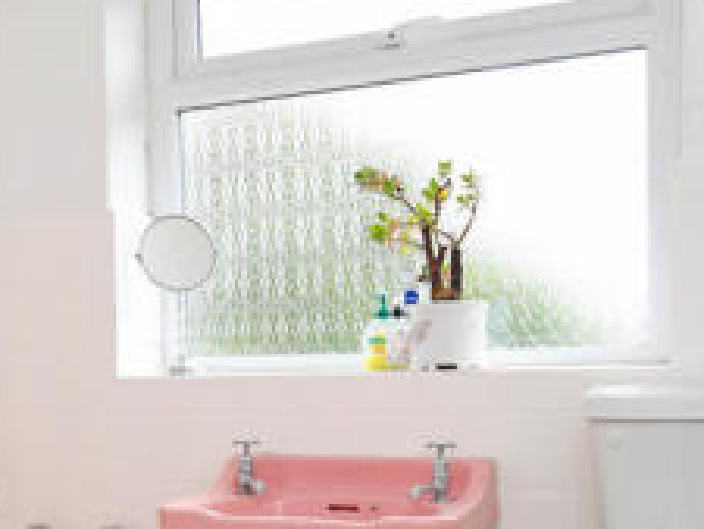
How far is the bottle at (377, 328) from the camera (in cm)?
207.8
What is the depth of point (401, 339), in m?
2.059
